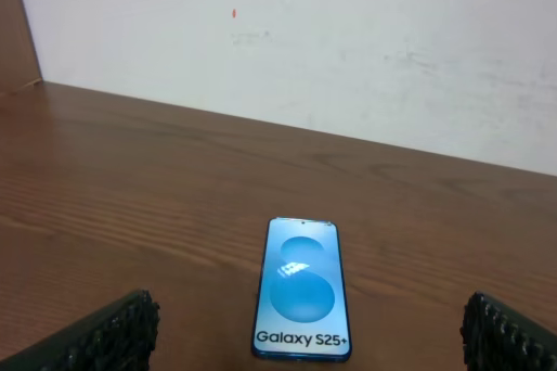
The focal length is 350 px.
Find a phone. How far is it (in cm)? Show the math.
Location: (302, 319)
Opposite edges: (259, 286), (344, 291)
Size in the image = √((344 − 259)² + (291 − 286)²) = 85 px
True size ≈ 7.4 cm
Distance from the camera = focal length × true size / size in the image = 350 × 7.4 / 85 = 30.5 cm
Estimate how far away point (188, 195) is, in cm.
40.7
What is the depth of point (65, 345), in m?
0.063
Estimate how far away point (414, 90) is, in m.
0.565
